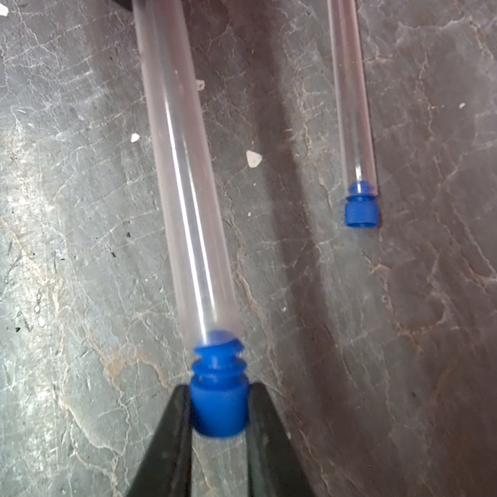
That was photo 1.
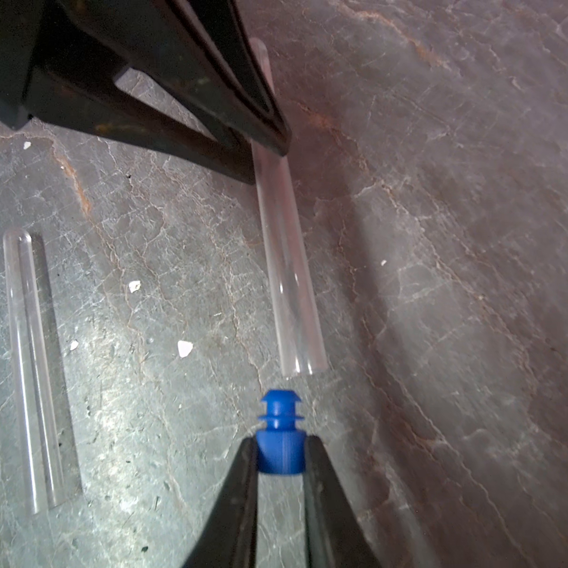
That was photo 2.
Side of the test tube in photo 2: left.
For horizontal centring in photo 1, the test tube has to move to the left.
